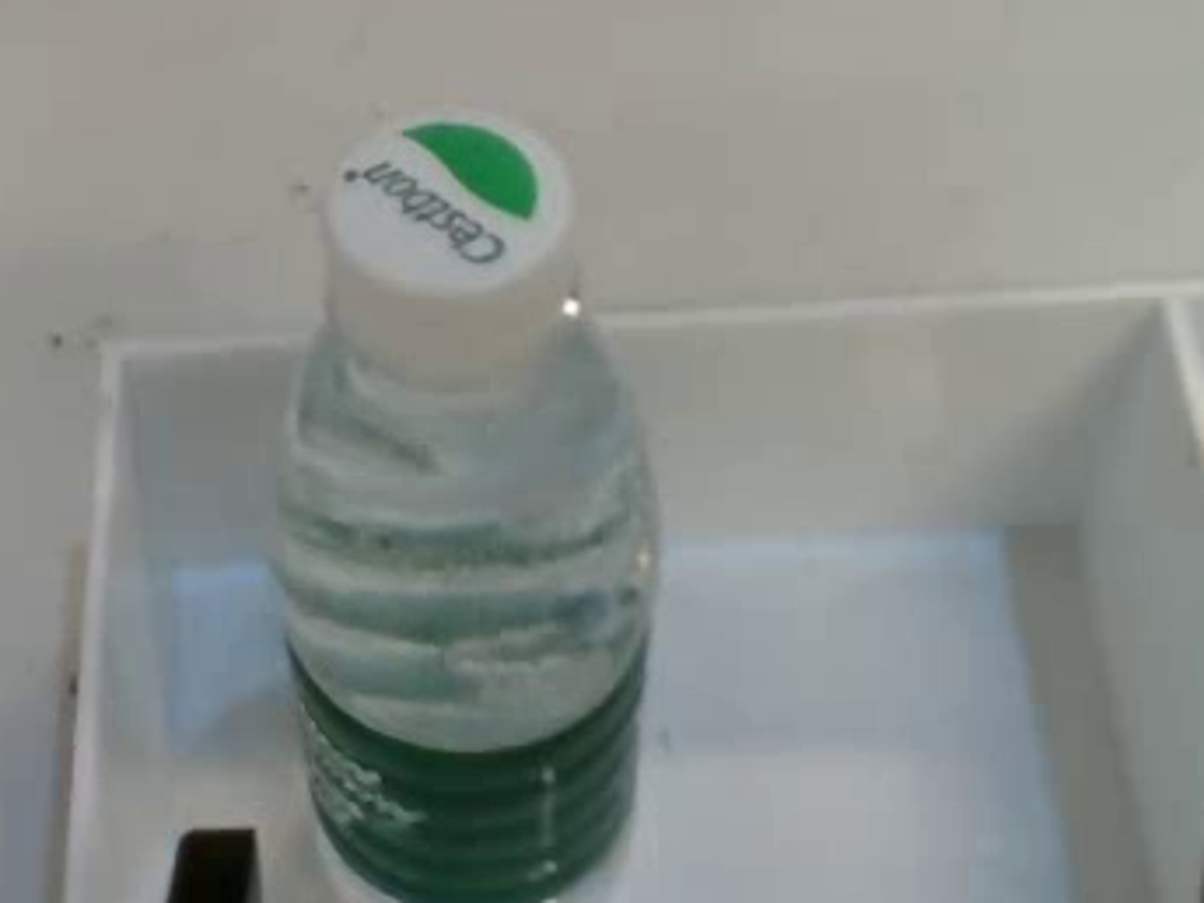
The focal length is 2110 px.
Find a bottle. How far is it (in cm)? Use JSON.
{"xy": [467, 512], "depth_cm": 28.9}
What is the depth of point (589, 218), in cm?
51.0
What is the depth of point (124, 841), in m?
0.38
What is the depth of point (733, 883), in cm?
41.1
